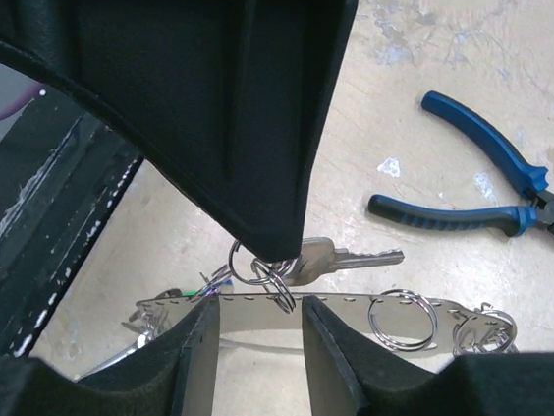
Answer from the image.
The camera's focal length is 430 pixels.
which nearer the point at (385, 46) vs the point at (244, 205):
The point at (244, 205)
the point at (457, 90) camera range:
35.5 centimeters
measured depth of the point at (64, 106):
34.7 centimeters
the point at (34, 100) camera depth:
35.0 centimeters
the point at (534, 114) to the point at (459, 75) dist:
6.7 centimeters
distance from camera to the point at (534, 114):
34.4 centimeters
